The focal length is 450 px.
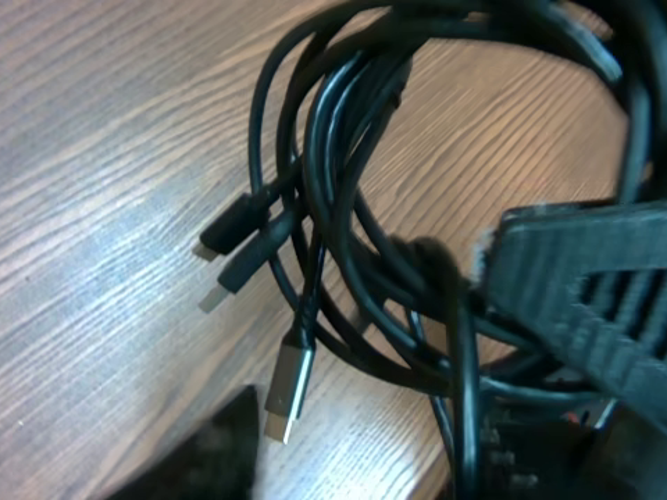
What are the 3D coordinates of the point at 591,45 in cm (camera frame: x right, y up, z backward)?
(4.7, 3.7, -7.8)

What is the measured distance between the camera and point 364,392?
13.55 inches

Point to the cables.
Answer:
(339, 209)

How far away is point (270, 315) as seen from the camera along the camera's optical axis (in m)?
0.33

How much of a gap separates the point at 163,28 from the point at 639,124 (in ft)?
1.14

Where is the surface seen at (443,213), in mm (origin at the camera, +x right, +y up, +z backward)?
(97, 32, -390)

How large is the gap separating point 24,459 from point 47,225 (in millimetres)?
139

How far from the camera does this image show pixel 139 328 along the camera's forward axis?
0.30 m

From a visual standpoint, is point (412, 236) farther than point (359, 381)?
Yes

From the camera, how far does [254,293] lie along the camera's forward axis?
330mm

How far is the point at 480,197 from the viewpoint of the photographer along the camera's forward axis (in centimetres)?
40.5

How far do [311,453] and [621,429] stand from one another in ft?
0.67

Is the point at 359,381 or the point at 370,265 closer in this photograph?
the point at 370,265

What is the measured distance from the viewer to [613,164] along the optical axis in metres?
0.47

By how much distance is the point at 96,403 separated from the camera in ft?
0.95

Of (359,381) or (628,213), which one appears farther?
(359,381)

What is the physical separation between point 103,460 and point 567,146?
1.577ft

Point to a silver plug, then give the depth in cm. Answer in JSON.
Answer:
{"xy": [282, 396], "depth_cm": 14.0}

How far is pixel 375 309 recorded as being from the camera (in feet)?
0.36
